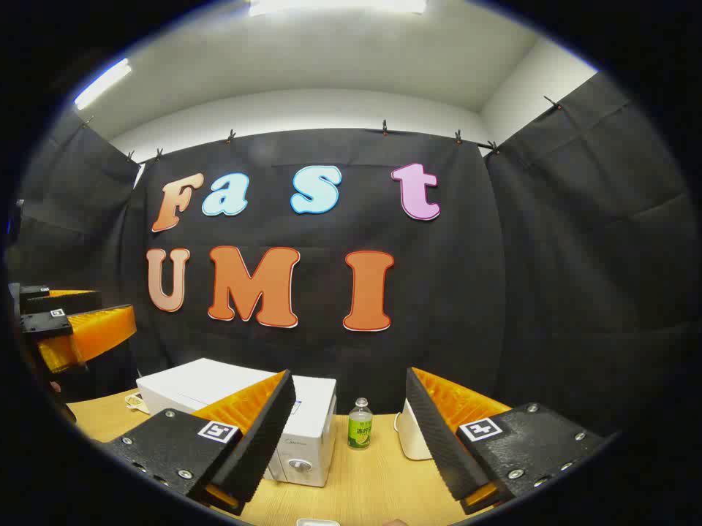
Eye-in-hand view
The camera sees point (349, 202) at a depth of 803 mm.
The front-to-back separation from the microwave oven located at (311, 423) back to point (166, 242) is 450 mm.
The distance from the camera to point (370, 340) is 715 mm.
